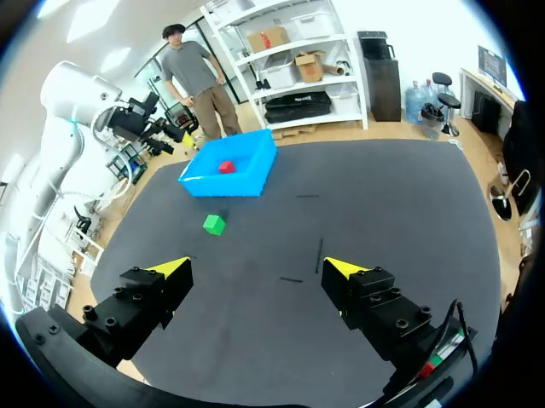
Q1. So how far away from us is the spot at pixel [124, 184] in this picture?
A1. 243.7 centimeters

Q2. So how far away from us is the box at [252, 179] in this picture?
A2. 35.9 centimeters

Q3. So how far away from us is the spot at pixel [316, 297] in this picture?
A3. 22.7 centimeters

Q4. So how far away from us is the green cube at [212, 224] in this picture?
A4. 34.8 centimeters

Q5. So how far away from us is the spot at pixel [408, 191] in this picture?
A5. 26.7 centimeters

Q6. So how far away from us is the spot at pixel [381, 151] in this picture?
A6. 34.9 centimeters

